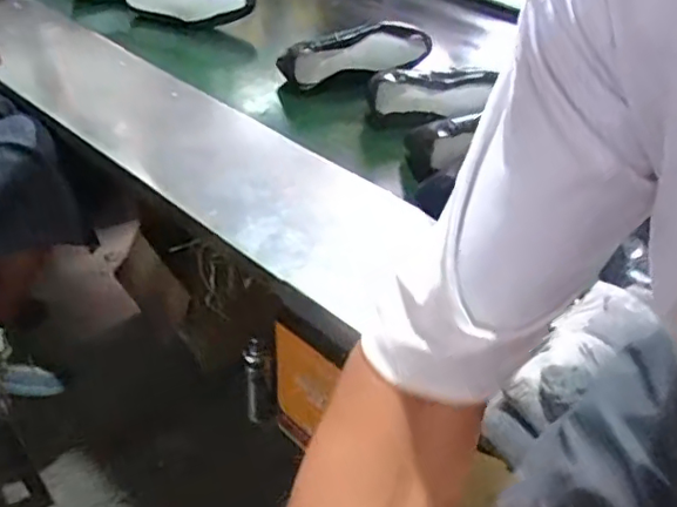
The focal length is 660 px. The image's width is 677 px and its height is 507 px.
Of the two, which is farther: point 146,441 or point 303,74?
point 146,441

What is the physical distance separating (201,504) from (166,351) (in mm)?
341

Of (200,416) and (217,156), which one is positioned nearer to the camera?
(217,156)

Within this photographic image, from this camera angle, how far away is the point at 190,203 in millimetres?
889

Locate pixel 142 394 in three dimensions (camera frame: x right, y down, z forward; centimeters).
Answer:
(-43.7, 31.5, 147.5)

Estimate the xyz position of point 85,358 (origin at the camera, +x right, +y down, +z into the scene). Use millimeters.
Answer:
(-542, 224, 1415)

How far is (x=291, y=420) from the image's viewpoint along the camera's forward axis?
1.448 m

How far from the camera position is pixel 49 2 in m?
1.465

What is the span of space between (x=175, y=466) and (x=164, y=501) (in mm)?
75

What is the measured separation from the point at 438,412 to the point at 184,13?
1.321m

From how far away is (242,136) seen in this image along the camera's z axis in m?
1.145

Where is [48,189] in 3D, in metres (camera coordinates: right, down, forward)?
(-0.478, -0.106, 1.093)

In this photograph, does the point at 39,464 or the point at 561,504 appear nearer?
the point at 561,504

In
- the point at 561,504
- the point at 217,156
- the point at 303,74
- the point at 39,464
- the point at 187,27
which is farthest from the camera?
the point at 187,27

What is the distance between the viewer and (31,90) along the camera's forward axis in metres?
1.449

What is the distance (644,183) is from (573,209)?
3.3 centimetres

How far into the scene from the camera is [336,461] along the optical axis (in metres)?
0.331

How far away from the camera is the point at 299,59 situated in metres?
1.192

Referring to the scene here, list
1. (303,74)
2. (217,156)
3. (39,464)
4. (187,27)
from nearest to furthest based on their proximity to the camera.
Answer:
(217,156) → (303,74) → (39,464) → (187,27)

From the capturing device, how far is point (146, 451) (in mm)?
1459

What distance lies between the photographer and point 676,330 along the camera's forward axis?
1.174 feet

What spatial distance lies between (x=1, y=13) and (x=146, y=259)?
2.002ft

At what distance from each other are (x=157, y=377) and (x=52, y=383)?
25.8cm
